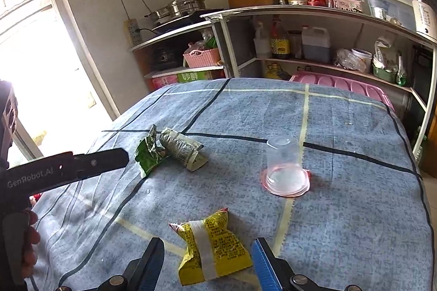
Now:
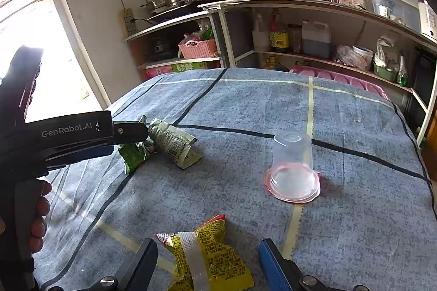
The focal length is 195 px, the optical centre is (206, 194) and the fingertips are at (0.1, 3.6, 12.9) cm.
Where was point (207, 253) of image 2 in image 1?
[212, 236]
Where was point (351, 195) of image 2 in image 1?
[338, 188]
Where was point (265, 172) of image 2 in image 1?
[262, 172]
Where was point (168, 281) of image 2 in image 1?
[179, 263]
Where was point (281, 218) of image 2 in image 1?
[275, 209]
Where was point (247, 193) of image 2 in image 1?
[246, 189]
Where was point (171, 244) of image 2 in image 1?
[183, 229]
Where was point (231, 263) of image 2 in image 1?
[232, 245]
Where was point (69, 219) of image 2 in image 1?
[88, 217]
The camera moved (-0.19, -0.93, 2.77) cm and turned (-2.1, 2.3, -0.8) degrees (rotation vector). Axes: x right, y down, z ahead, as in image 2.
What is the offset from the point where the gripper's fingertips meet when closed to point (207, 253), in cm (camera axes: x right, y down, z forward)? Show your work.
In image 1: (212, 236)
Lens distortion: too large to triangulate
Estimated depth ≈ 10.7 cm
Right of the camera ≈ 0.1 cm
Down from the camera ≈ 3.4 cm
Offset = (right, down, depth) - fingertips = (0.1, 3.4, 10.7) - (0.1, 3.6, 12.9) = (0.0, -0.2, -2.2) cm
Is that point where the fingertips would close? yes
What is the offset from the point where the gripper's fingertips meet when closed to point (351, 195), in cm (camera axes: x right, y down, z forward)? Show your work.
In image 1: (338, 188)
Lens distortion: too large to triangulate
Estimated depth ≈ 12.5 cm
Right of the camera ≈ 11.7 cm
Down from the camera ≈ 0.1 cm
Offset = (right, down, depth) - fingertips = (11.7, 0.1, 12.5) - (0.1, 3.6, 12.9) = (11.6, -3.5, -0.4) cm
Is that point where the fingertips would close? no
